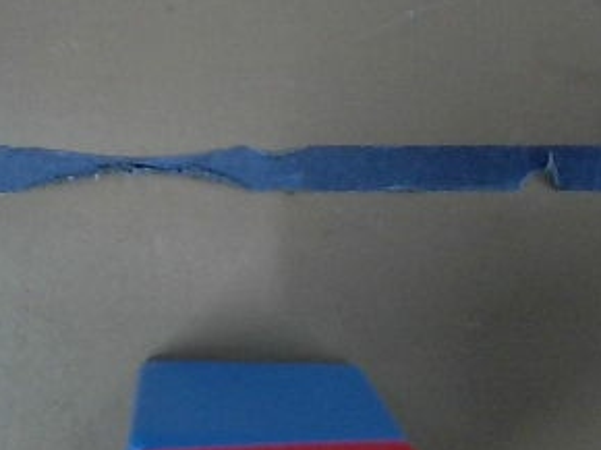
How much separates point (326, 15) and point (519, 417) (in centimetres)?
10.0

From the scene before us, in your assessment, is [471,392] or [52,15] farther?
[471,392]

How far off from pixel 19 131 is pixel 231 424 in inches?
3.02

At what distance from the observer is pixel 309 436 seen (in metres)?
0.171

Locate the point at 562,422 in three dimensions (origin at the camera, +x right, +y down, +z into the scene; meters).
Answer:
(0.059, 0.045, 0.224)

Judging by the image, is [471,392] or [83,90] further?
[471,392]

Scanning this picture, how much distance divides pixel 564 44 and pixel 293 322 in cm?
8.2

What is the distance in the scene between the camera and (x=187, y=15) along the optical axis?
0.200m

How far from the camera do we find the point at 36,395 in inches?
8.22

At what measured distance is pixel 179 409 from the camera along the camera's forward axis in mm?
182

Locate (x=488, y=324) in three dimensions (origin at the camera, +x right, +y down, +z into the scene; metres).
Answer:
(0.041, 0.022, 0.218)

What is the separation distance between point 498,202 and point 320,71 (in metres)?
0.048

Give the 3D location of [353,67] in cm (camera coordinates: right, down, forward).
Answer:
(1.1, -3.3, 20.6)

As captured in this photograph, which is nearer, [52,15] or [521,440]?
[52,15]

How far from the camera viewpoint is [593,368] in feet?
0.731

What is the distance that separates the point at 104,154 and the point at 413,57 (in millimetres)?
68

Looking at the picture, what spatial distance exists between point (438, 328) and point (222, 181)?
58mm

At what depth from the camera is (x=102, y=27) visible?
0.198 meters

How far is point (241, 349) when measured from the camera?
0.213 metres

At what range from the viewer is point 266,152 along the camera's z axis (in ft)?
0.677

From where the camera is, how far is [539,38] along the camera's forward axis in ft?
0.687
